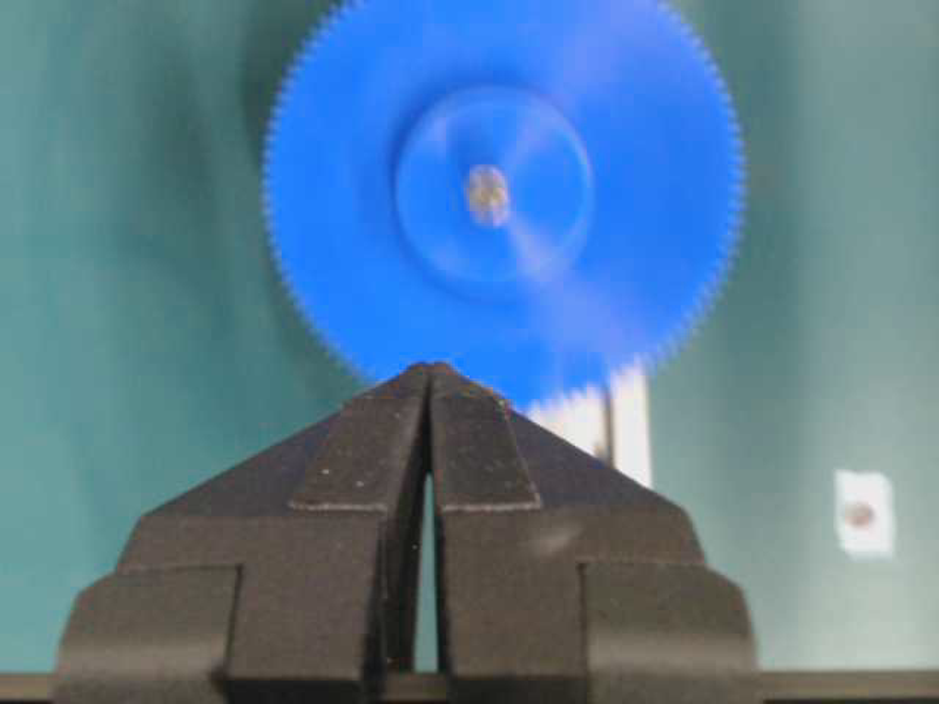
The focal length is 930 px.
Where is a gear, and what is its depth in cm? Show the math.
Position in the image: (503, 182)
Edges: (267, 202), (740, 202)
Size in pixels = 740 - 267 = 473 px
Physical size ~ 14.1 cm
Depth = focal length * physical size / size in pixels = 930 * 14.1 / 473 = 27.7 cm
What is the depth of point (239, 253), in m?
0.347
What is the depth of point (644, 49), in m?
0.266
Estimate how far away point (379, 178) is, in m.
0.282
